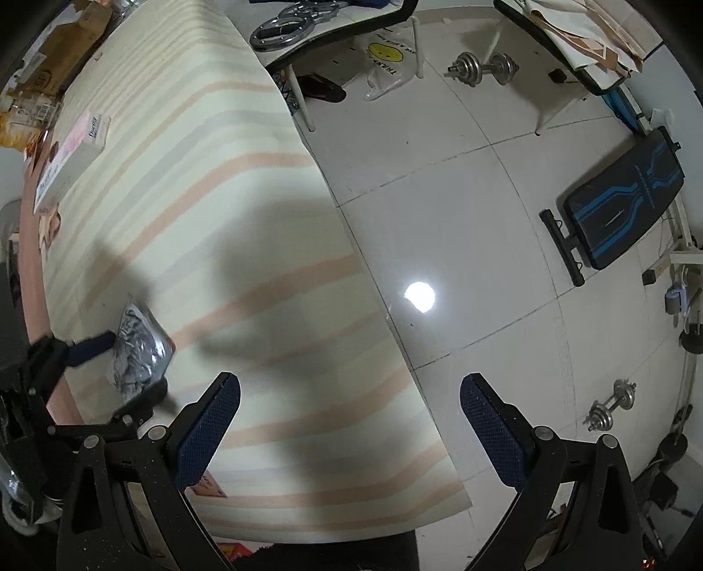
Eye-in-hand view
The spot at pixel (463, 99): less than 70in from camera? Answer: yes
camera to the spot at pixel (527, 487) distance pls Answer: Looks like 1.7in.
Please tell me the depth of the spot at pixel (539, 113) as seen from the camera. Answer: 27.5in.
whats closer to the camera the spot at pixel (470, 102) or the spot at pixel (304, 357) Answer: The spot at pixel (304, 357) is closest.
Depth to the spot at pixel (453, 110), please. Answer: Looks like 30.0in.
